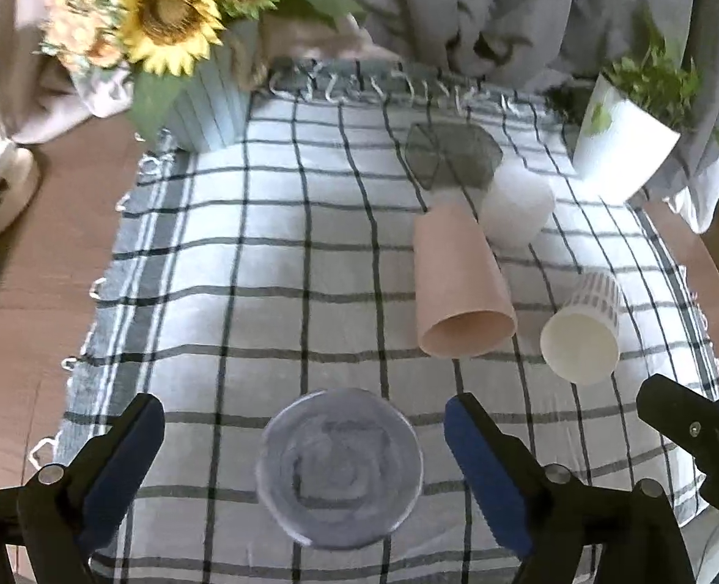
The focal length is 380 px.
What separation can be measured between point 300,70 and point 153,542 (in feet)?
1.798

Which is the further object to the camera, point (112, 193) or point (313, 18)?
point (313, 18)

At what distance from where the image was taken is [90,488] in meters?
0.057

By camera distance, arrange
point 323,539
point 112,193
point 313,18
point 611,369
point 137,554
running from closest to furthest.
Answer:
point 323,539 → point 137,554 → point 611,369 → point 112,193 → point 313,18

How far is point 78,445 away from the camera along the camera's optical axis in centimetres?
20.6

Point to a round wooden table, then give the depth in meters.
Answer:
(63, 221), 0.320 meters

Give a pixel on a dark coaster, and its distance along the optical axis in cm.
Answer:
(455, 154), 38.7 cm

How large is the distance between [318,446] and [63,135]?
1.967ft

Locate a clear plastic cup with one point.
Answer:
(339, 469)

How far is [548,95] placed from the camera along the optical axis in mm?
499

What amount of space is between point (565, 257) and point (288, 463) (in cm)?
36.7

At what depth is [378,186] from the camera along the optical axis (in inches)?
15.16

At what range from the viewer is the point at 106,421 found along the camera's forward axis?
0.220 metres

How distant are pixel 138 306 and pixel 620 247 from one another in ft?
1.773

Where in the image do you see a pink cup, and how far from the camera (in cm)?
(461, 285), 24.8 cm

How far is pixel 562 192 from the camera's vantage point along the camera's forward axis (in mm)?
435

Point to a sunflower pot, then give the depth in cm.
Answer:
(210, 104), 33.6 cm

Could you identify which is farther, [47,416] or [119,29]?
[47,416]

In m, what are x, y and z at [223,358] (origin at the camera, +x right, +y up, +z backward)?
(-0.100, -0.050, -0.264)

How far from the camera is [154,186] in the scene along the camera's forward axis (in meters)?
0.352

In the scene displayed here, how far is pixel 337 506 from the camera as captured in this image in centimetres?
11.8

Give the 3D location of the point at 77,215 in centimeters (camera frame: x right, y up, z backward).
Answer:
(-31.1, 8.8, -32.7)
